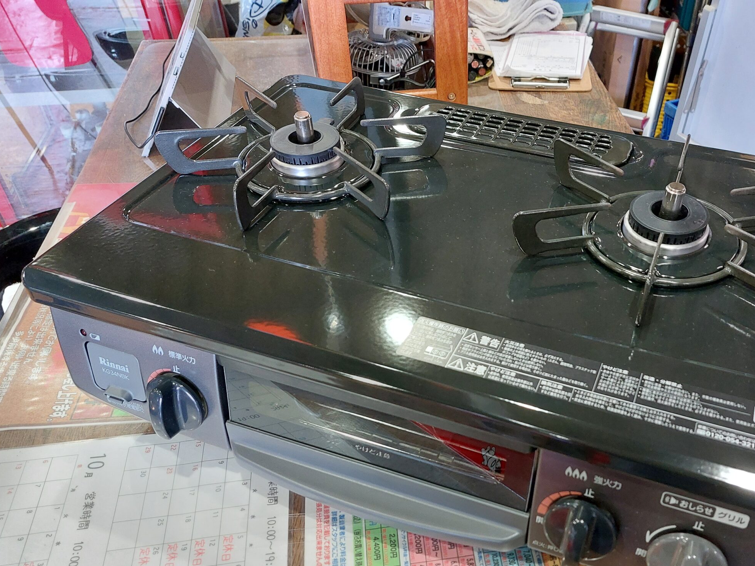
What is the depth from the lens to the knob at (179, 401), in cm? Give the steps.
Opposite edges: (170, 371), (170, 438)
Real size across the view ≈ 5.2 cm
Apparent size = 438 - 371 = 67 px
Focal length ≈ 680 px
Distance = focal length * real size / apparent size = 680 * 5.2 / 67 = 52.8 cm
